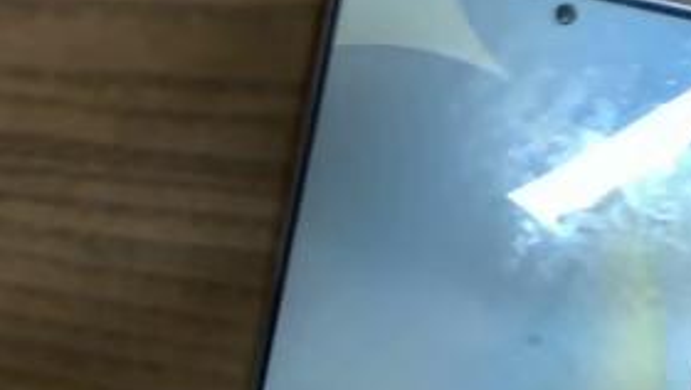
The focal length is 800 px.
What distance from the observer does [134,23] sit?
0.476 feet

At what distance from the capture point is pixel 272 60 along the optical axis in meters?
0.14

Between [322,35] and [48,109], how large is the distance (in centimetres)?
5.0

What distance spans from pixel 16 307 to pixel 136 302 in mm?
22

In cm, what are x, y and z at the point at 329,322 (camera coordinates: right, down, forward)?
(-0.3, 2.2, 13.8)

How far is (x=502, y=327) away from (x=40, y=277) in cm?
8.3

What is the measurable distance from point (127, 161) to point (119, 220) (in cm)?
1.1

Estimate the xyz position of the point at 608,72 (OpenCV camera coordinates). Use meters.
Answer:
(0.044, -0.020, 0.133)

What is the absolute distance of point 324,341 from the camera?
5.45 inches

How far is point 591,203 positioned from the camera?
0.13m

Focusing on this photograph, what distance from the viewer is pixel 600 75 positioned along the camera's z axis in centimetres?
13.3

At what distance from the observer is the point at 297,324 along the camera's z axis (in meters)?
0.14

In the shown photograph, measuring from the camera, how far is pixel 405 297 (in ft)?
0.45

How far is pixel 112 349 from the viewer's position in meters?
0.15

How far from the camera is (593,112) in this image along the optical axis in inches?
5.23

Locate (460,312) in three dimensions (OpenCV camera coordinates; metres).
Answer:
(0.020, 0.020, 0.136)

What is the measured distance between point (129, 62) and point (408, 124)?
5.0cm

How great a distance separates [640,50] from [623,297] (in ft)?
0.14
